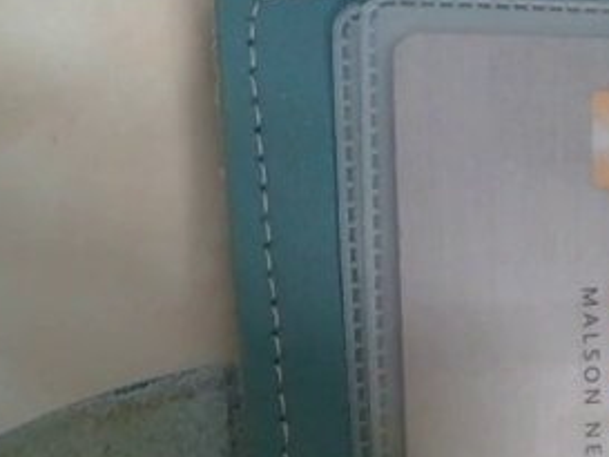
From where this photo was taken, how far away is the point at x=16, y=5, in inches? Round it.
approximately 4 inches

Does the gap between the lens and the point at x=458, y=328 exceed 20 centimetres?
no

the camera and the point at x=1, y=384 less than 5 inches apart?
yes

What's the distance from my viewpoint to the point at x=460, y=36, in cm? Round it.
approximately 10 centimetres

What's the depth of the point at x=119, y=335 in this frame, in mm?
approximately 92 millimetres

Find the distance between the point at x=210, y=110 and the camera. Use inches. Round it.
approximately 4 inches

